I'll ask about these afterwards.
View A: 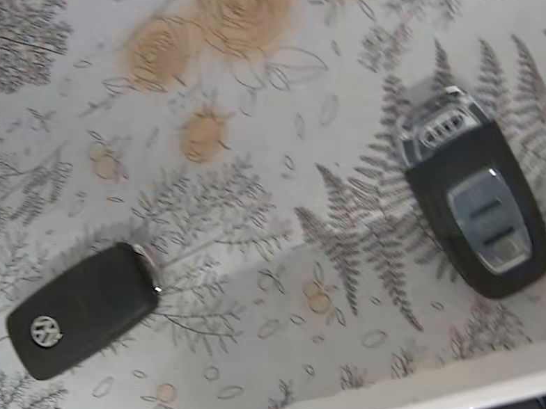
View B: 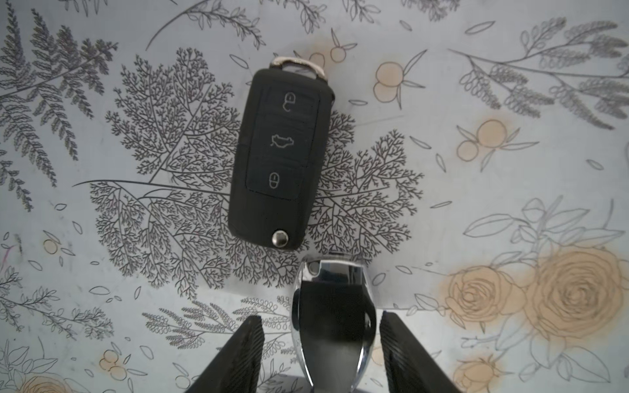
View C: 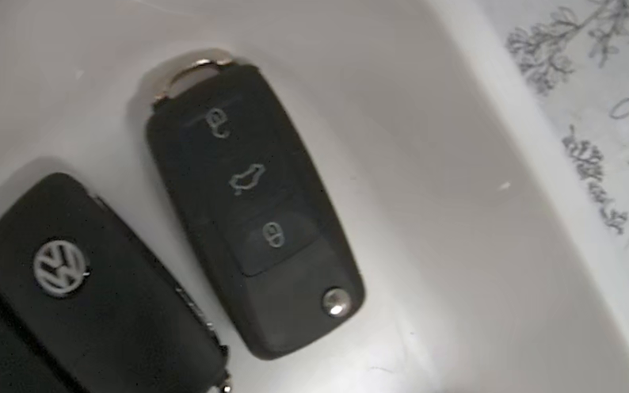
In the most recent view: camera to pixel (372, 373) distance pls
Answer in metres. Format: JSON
{"answer_m": 0.146}
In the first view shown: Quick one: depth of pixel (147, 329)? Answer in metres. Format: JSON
{"answer_m": 0.209}
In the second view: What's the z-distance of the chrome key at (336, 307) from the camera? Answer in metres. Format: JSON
{"answer_m": 0.084}
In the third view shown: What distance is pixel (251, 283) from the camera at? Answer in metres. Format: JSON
{"answer_m": 0.123}
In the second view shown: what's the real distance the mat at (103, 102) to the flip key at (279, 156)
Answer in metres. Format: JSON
{"answer_m": 0.089}
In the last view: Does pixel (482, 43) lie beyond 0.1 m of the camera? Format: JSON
{"answer": false}
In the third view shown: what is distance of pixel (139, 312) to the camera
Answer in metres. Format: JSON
{"answer_m": 0.118}
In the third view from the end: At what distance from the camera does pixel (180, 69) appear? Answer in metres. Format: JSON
{"answer_m": 0.211}
